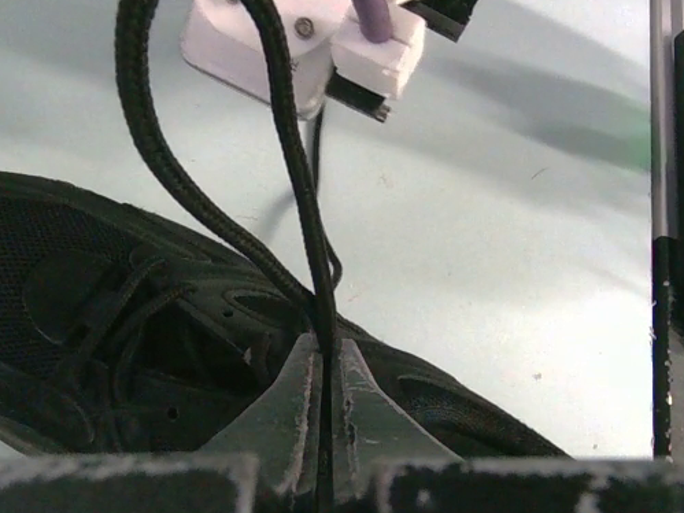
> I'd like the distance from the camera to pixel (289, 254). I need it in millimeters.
about 281 mm
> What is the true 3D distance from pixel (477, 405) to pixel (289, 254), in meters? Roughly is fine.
about 0.13 m
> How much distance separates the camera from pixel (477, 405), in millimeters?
about 187 mm
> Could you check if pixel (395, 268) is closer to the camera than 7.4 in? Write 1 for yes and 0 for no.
0
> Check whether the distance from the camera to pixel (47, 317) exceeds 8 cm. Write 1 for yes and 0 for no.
1
